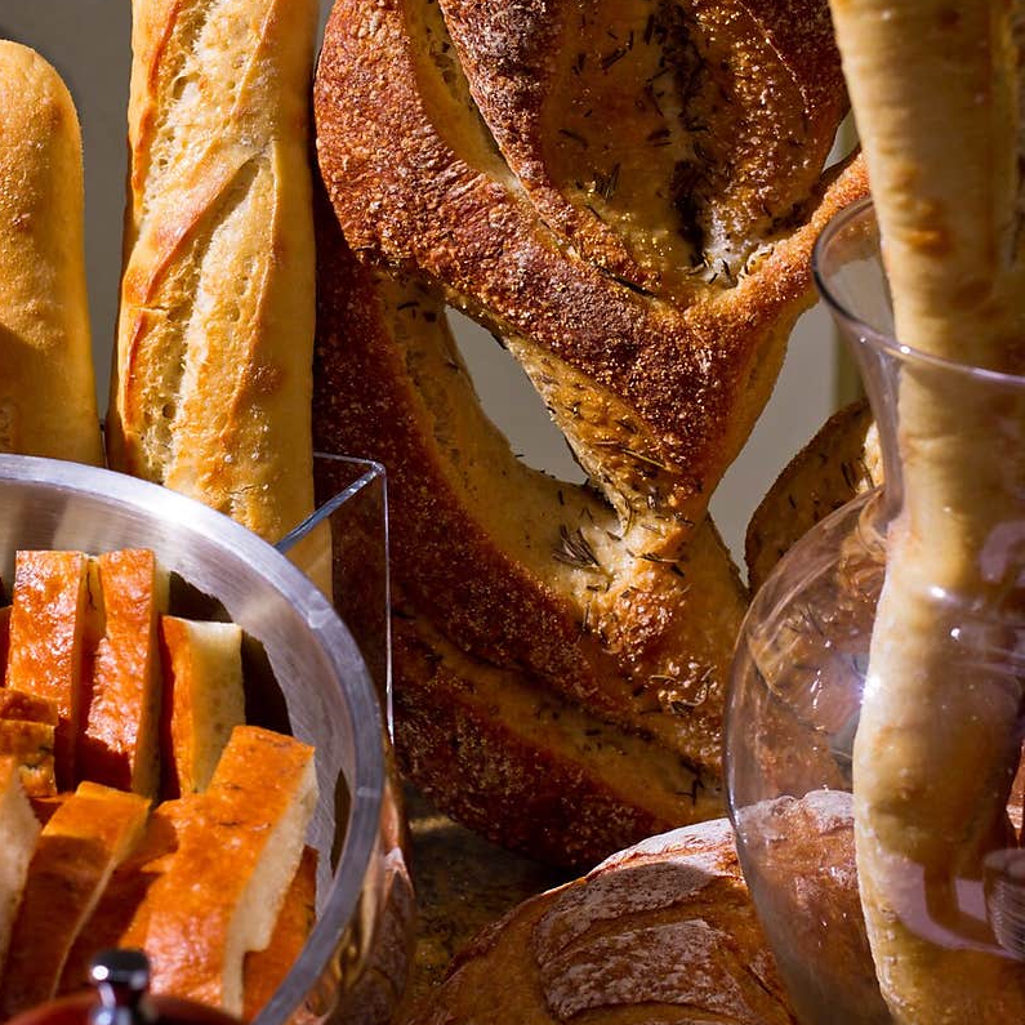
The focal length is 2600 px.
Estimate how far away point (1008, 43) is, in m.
0.575
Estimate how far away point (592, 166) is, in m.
0.830
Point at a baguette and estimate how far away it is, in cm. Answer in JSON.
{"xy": [222, 116], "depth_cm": 84.7}
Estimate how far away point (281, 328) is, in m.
0.842
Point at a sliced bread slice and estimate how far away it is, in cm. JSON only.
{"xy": [226, 867], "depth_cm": 65.8}
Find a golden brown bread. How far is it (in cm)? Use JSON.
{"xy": [575, 196], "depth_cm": 82.5}
